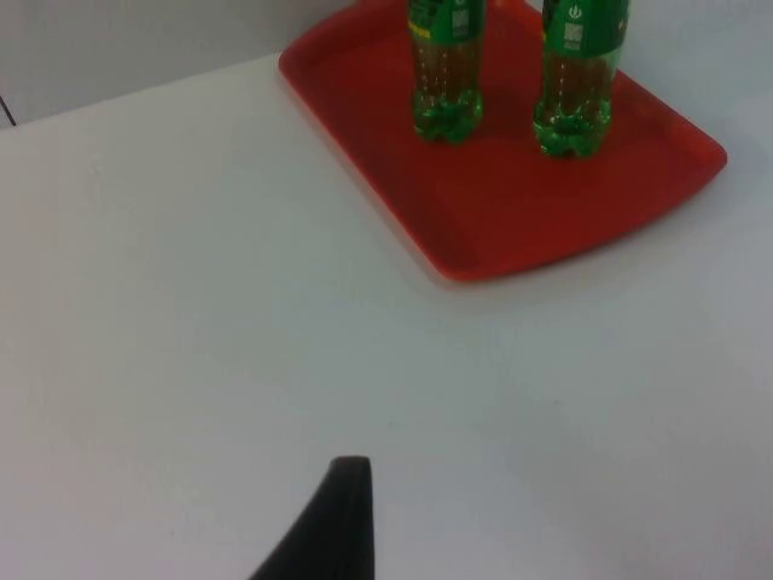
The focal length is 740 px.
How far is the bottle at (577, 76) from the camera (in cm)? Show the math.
True span ≈ 5.3 cm
Edges: (542, 74), (613, 79)
Span in pixels = √((613 - 542)² + (79 - 74)²) = 71 px
Depth = focal length · true span / span in pixels = 740 · 5.3 / 71 = 55.2 cm
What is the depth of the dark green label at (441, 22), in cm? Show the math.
True span ≈ 5.5 cm
Edges: (408, 22), (483, 22)
Span in pixels = 483 - 408 = 75 px
Depth = focal length · true span / span in pixels = 740 · 5.5 / 75 = 54.3 cm
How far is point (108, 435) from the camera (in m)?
0.469
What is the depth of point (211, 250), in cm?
57.0
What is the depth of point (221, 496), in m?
0.437
